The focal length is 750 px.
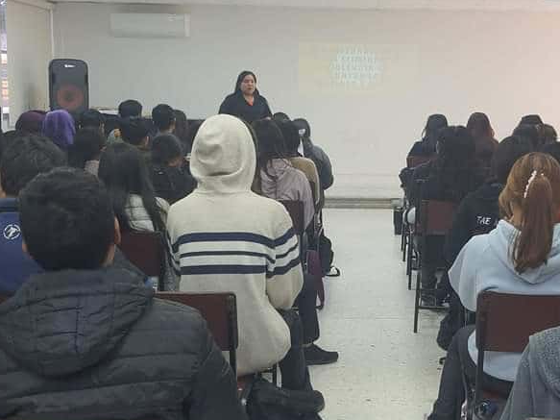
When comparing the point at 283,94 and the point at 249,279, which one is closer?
the point at 249,279

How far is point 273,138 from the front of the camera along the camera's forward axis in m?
4.27

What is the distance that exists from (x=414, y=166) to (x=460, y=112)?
14.6ft

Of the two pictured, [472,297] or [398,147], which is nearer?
[472,297]

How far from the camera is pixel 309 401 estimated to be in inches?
97.1

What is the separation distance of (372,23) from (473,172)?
6.24 metres

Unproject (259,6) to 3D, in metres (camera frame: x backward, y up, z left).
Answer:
(-10.23, 2.79, 0.27)

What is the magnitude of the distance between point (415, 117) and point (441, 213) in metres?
6.26

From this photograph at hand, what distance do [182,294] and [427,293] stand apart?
2.94 meters

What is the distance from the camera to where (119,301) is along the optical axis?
1465 mm

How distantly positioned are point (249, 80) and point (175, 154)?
10.4 feet

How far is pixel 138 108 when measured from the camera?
7.15 meters

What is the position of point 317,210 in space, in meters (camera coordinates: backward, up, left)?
(-5.22, 0.00, -0.26)

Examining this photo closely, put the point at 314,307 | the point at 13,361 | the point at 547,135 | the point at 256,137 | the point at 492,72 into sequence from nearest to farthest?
the point at 13,361 → the point at 314,307 → the point at 256,137 → the point at 547,135 → the point at 492,72

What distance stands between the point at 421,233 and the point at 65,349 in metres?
3.42

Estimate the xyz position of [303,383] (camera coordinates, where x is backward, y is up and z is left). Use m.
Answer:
(-2.93, -0.67, -0.09)

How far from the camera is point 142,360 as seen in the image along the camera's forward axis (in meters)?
1.48

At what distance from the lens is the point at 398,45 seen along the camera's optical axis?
33.8 ft

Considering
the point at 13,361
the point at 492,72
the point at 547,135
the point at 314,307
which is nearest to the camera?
the point at 13,361

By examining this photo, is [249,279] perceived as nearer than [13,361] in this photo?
No

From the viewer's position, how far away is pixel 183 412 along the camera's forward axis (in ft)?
5.25

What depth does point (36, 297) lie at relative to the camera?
4.80ft

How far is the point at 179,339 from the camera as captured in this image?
4.95 feet
